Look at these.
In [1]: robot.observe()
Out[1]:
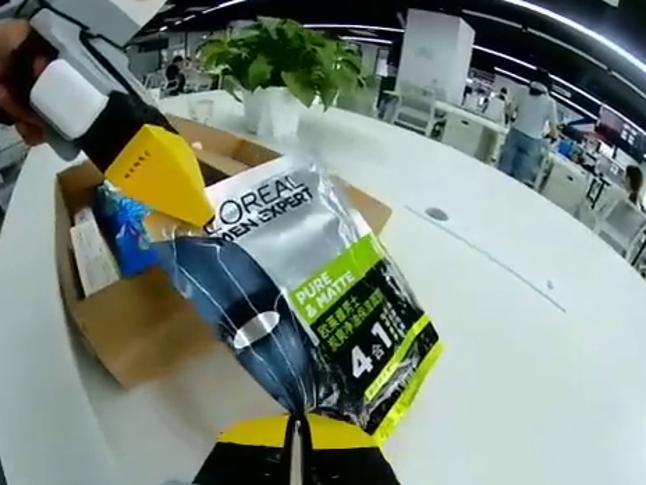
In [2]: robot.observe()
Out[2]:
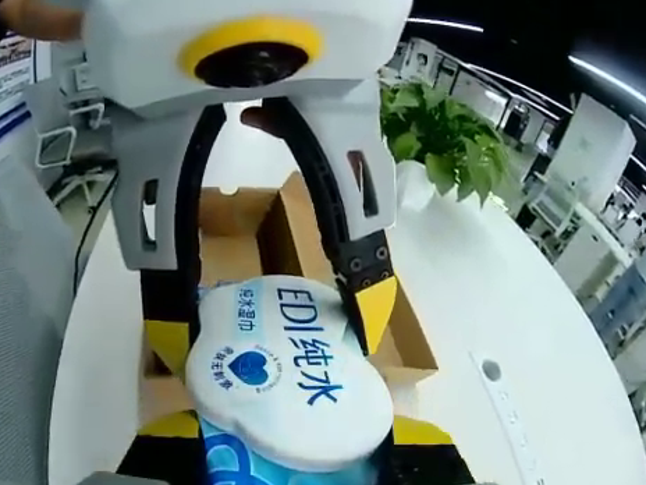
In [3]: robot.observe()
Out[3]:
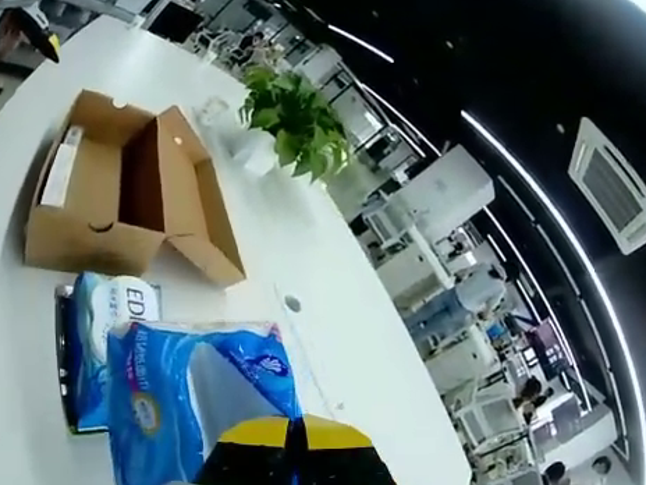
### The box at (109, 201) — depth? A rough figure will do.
340 millimetres

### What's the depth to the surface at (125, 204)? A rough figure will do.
360 millimetres

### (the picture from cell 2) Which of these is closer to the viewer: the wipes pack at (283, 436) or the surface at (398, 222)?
the wipes pack at (283, 436)

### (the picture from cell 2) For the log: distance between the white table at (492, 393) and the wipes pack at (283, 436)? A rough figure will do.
413 millimetres

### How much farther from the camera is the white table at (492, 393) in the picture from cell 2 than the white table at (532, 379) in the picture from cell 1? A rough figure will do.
137 millimetres

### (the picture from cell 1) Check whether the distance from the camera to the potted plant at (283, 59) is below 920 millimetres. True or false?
true

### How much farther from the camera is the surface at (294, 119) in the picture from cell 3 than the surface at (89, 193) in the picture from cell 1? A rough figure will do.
385 millimetres

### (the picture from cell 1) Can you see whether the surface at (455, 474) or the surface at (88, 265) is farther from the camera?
the surface at (88, 265)

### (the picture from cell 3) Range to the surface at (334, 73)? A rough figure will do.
5874 millimetres

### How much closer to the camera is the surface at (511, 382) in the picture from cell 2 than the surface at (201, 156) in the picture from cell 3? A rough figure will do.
177 millimetres

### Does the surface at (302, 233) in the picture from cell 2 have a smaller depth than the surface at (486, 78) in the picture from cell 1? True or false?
true

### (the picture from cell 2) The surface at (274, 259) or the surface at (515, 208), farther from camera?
the surface at (515, 208)

